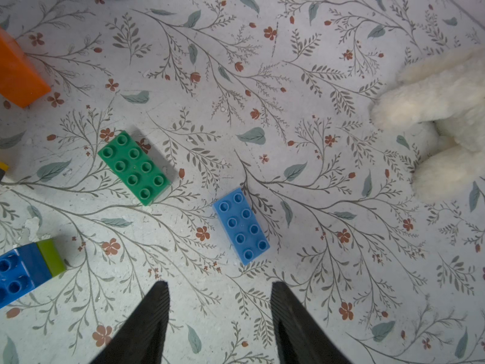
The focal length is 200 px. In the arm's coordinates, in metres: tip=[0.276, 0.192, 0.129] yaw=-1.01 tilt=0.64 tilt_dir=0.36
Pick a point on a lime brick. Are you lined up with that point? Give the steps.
Lime brick: at (52, 259)
Going straight down, the gripper lands at: (203, 250)
Offset right in the image ≈ -0.133 m
Offset up in the image ≈ -0.004 m
Image right, in the arm's axes = (cos(yaw), sin(yaw)) = (cos(-1.01), sin(-1.01)) = (0.532, -0.847)
Image up, in the arm's axes = (-sin(yaw), cos(yaw)) = (0.847, 0.532)
Move = offset right × image right + offset up × image up = -0.133 × (0.532, -0.847) + (-0.004) × (0.847, 0.532) = (-0.074, 0.111) m
Goal = tip + move = (0.276, 0.192) + (-0.074, 0.111) = (0.202, 0.303) m
Length of the move = √((-0.074)² + 0.111²) = 0.133 m
Lined up (within 0.02 m)? 0.133 ≥ 0.02, so no
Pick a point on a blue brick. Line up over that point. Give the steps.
Blue brick: at (240, 225)
Going straight down, the gripper lands at: (203, 250)
Offset right in the image ≈ 0.035 m
Offset up in the image ≈ 0.025 m
Image right, in the arm's axes = (cos(yaw), sin(yaw)) = (cos(-1.01), sin(-1.01)) = (0.532, -0.847)
Image up, in the arm's axes = (-sin(yaw), cos(yaw)) = (0.847, 0.532)
Move = offset right × image right + offset up × image up = 0.035 × (0.532, -0.847) + 0.025 × (0.847, 0.532) = (0.040, -0.016) m
Goal = tip + move = (0.276, 0.192) + (0.040, -0.016) = (0.316, 0.176) m
Length of the move = √(0.040² + (-0.016)²) = 0.043 m
Lined up already (within 0.02 m)? 0.043 ≥ 0.02, so no
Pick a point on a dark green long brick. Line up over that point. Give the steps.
Dark green long brick: at (133, 167)
Going straight down, the gripper lands at: (203, 250)
Offset right in the image ≈ -0.068 m
Offset up in the image ≈ 0.074 m
Image right, in the arm's axes = (cos(yaw), sin(yaw)) = (cos(-1.01), sin(-1.01)) = (0.532, -0.847)
Image up, in the arm's axes = (-sin(yaw), cos(yaw)) = (0.847, 0.532)
Move = offset right × image right + offset up × image up = -0.068 × (0.532, -0.847) + 0.074 × (0.847, 0.532) = (0.027, 0.097) m
Goal = tip + move = (0.276, 0.192) + (0.027, 0.097) = (0.303, 0.289) m
Length of the move = √(0.027² + 0.097²) = 0.101 m
Lined up already (within 0.02 m)? 0.101 ≥ 0.02, so no
